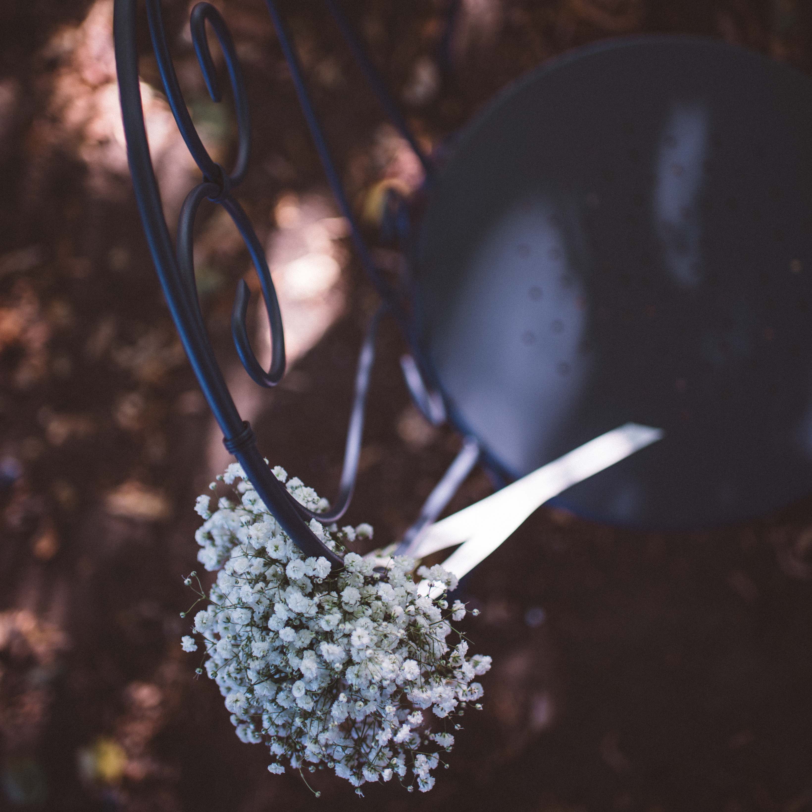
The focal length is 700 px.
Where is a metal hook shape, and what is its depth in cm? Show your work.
Position in the image: (242, 286)
Opposite edges: (195, 187), (278, 382)
Apparent size = sqrt((278 - 195)^2 + (382 - 187)^2) = 212 px
Actual size ≈ 10.9 cm
Distance from the camera = focal length * actual size / apparent size = 700 * 10.9 / 212 = 36.0 cm
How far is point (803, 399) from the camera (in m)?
0.528
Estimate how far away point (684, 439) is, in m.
0.529
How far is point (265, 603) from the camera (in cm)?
34.6
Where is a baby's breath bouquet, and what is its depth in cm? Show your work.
Position in the image: (329, 646)
Opposite edges: (197, 510), (438, 753)
Apparent size = sqrt((438 - 197)^2 + (753 - 510)^2) = 342 px
Actual size ≈ 17.2 cm
Distance from the camera = focal length * actual size / apparent size = 700 * 17.2 / 342 = 35.2 cm
